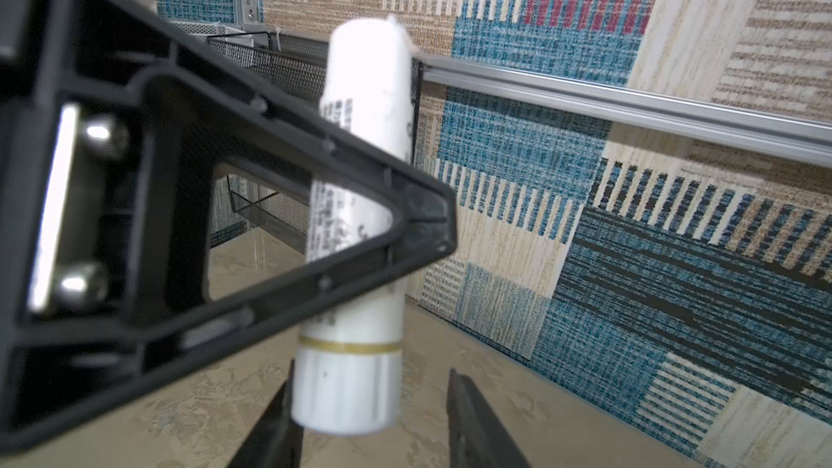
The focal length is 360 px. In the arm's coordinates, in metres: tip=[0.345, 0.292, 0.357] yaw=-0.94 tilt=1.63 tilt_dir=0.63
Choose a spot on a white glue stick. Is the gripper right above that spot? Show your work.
White glue stick: at (346, 401)
Going straight down, the gripper lands at: (373, 402)
Gap right in the image ≈ -0.007 m
Gap up in the image ≈ -0.015 m
Image right, in the arm's axes = (cos(yaw), sin(yaw)) = (cos(-0.94), sin(-0.94)) = (0.590, -0.808)
Image up, in the arm's axes = (-sin(yaw), cos(yaw)) = (0.808, 0.590)
Move = gap right × image right + gap up × image up = -0.007 × (0.590, -0.808) + (-0.015) × (0.808, 0.590) = (-0.016, -0.003) m
New position = tip + move = (0.345, 0.292) + (-0.016, -0.003) = (0.329, 0.289) m
Length of the move = √((-0.016)² + (-0.003)²) = 0.016 m
Lined up (within 0.02 m)? 0.016 < 0.02, so yes
